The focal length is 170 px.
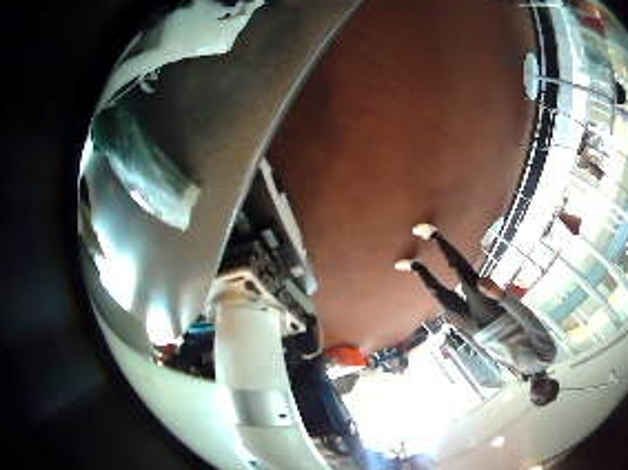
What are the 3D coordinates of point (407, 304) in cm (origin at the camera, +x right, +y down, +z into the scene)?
(128.9, 110.0, 214.1)

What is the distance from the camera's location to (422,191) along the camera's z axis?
995 millimetres

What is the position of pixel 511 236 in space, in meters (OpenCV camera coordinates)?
(3.030, 0.169, 1.395)

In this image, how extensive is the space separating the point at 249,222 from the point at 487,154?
1.85 meters

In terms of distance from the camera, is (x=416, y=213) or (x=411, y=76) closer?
(x=411, y=76)

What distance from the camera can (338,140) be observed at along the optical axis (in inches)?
29.63

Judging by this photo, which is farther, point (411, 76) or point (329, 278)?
point (329, 278)

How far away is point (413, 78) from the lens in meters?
0.53

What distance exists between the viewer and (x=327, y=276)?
137.5cm

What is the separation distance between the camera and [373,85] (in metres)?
0.57

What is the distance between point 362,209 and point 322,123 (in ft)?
1.88

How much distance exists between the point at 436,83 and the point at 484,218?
1901 mm

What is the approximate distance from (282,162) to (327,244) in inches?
23.97

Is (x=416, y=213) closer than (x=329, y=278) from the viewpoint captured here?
Yes

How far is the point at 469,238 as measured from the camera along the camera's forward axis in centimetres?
154.1

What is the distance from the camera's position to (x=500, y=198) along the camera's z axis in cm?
119.3

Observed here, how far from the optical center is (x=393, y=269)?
149.7cm

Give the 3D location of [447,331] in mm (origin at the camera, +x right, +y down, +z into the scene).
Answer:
(3229, 2821, 3199)

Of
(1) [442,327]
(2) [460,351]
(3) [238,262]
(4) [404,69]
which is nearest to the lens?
(3) [238,262]

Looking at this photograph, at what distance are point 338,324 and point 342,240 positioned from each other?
53.65 inches

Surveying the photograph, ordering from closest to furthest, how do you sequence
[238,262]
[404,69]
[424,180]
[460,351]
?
1. [238,262]
2. [404,69]
3. [424,180]
4. [460,351]

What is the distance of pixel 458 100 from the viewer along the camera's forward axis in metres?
0.56

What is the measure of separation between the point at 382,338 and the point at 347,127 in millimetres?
3533
